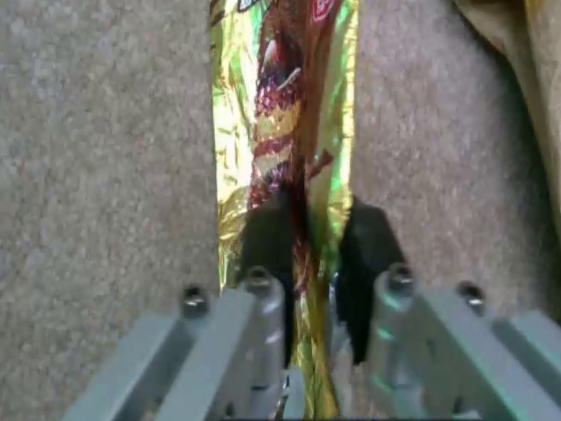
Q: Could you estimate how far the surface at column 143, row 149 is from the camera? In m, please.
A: 0.126 meters
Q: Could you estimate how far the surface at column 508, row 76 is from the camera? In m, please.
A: 0.168 meters
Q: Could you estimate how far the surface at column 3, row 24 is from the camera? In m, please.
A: 0.123 meters
